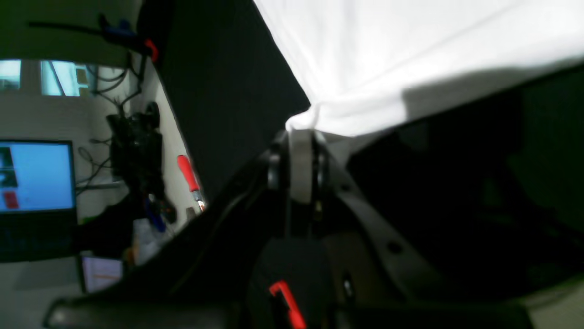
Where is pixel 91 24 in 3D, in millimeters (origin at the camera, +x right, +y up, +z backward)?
(-487, 337, -576)

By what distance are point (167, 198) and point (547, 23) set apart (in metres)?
0.669

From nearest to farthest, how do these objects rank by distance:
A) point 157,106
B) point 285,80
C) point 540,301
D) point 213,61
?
point 540,301 → point 285,80 → point 213,61 → point 157,106

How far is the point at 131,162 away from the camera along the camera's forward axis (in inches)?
23.43

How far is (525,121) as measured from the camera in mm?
131

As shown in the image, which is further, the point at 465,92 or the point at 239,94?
the point at 239,94

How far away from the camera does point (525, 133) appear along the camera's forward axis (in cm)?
13.2

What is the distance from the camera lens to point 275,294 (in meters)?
0.315

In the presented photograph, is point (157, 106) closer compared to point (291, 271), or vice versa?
point (291, 271)

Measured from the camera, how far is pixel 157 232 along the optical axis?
612 mm

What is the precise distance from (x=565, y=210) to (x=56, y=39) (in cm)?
90.5

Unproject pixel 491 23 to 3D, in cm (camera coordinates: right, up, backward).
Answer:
(10.5, 7.7, -13.1)

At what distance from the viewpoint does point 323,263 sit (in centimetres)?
24.8

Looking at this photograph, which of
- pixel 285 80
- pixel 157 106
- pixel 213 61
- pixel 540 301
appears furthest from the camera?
pixel 157 106

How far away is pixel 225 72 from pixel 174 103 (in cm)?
21.4

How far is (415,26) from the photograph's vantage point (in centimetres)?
15.9

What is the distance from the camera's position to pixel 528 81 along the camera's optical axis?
128 millimetres

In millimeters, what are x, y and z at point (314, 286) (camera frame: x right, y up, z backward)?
(19, -127, -264)

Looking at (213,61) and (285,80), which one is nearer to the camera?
(285,80)

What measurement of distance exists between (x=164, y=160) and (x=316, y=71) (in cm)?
50.1

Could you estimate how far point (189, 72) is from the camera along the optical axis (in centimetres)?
44.2

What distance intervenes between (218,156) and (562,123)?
0.371 metres

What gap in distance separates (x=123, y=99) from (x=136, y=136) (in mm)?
348
